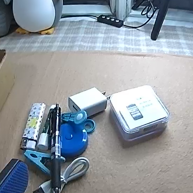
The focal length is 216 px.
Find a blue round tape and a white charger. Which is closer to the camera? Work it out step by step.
Blue round tape: pixel (72, 138), depth ≈ 27.8 cm
White charger: pixel (88, 101), depth ≈ 30.6 cm
Depths: 27.8 < 30.6
Closer to the camera: blue round tape
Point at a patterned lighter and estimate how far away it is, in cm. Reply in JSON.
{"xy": [33, 126], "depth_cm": 29.3}
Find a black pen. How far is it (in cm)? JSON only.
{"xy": [55, 150], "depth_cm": 25.1}
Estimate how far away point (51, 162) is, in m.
0.243
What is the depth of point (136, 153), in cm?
27.9
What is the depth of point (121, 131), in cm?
29.2
